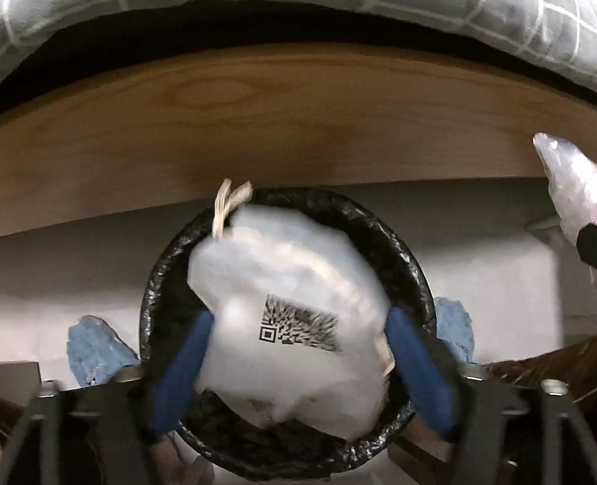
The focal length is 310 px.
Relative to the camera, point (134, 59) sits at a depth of 124 mm.
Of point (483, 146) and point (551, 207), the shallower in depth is point (483, 146).
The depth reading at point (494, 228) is 592 mm.
